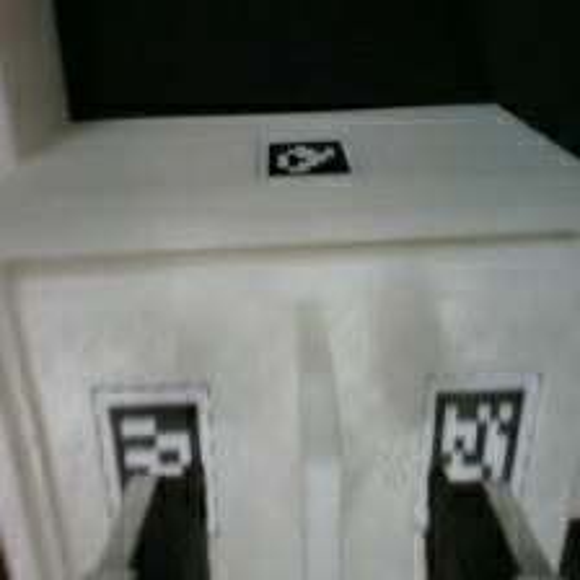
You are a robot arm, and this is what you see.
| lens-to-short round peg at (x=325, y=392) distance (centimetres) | no short round peg in this image |
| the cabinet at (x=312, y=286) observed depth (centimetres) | 8.3 |
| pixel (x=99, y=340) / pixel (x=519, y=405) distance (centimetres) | 9.1 |
